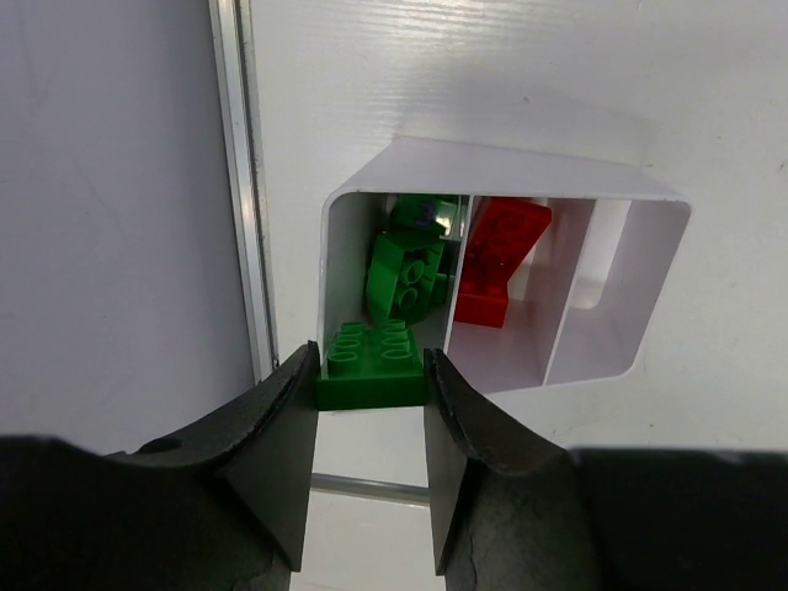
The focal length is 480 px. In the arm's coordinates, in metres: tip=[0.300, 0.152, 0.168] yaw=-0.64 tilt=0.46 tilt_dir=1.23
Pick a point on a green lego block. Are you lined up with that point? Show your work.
Green lego block: at (373, 360)
Going straight down, the gripper lands at: (373, 355)
Gap right in the picture ≈ 0.000 m
Gap up in the picture ≈ -0.003 m
Picture right, in the arm's axes = (cos(yaw), sin(yaw)) = (cos(-0.64), sin(-0.64)) = (0.802, -0.597)
Picture up, in the arm's axes = (-sin(yaw), cos(yaw)) = (0.597, 0.802)
Move = gap right * picture right + gap up * picture up = 0.000 * (0.802, -0.597) + (-0.003) * (0.597, 0.802) = (-0.002, -0.002) m
Target = tip + move = (0.300, 0.152) + (-0.002, -0.002) = (0.298, 0.150) m
Length of the move = sqrt((-0.002)^2 + (-0.002)^2) = 0.003 m
Lined up (within 0.02 m)? 0.003 < 0.02, so yes
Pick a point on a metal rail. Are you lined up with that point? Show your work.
Metal rail: at (246, 185)
Going straight down, the gripper lands at: (373, 355)
Gap right in the picture ≈ -0.117 m
Gap up in the picture ≈ 0.011 m
Picture right, in the arm's axes = (cos(yaw), sin(yaw)) = (cos(-0.64), sin(-0.64)) = (0.802, -0.597)
Picture up, in the arm's axes = (-sin(yaw), cos(yaw)) = (0.597, 0.802)
Move = gap right * picture right + gap up * picture up = -0.117 * (0.802, -0.597) + 0.011 * (0.597, 0.802) = (-0.087, 0.079) m
Target = tip + move = (0.300, 0.152) + (-0.087, 0.079) = (0.213, 0.231) m
Length of the move = sqrt((-0.087)^2 + 0.079^2) = 0.118 m
Lined up (within 0.02 m)? 0.118 >= 0.02, so no
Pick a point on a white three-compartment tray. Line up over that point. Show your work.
White three-compartment tray: at (531, 180)
Going straight down, the gripper lands at: (373, 355)
Gap right in the picture ≈ 0.050 m
Gap up in the picture ≈ 0.040 m
Picture right, in the arm's axes = (cos(yaw), sin(yaw)) = (cos(-0.64), sin(-0.64)) = (0.802, -0.597)
Picture up, in the arm's axes = (-sin(yaw), cos(yaw)) = (0.597, 0.802)
Move = gap right * picture right + gap up * picture up = 0.050 * (0.802, -0.597) + 0.040 * (0.597, 0.802) = (0.064, 0.002) m
Target = tip + move = (0.300, 0.152) + (0.064, 0.002) = (0.364, 0.154) m
Length of the move = sqrt(0.064^2 + 0.002^2) = 0.064 m
Lined up to begin with (within 0.02 m)? 0.064 >= 0.02, so no
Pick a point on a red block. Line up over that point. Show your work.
Red block: at (499, 253)
Going straight down, the gripper lands at: (373, 355)
Gap right in the picture ≈ 0.045 m
Gap up in the picture ≈ -0.012 m, ignoring height (the point only appears above the landing spot because of the viewpoint)
Picture right, in the arm's axes = (cos(yaw), sin(yaw)) = (cos(-0.64), sin(-0.64)) = (0.802, -0.597)
Picture up, in the arm's axes = (-sin(yaw), cos(yaw)) = (0.597, 0.802)
Move = gap right * picture right + gap up * picture up = 0.045 * (0.802, -0.597) + (-0.012) * (0.597, 0.802) = (0.029, -0.036) m
Target = tip + move = (0.300, 0.152) + (0.029, -0.036) = (0.329, 0.116) m
Length of the move = sqrt(0.029^2 + (-0.036)^2) = 0.046 m
Lined up to begin with (within 0.02 m)? 0.046 >= 0.02, so no
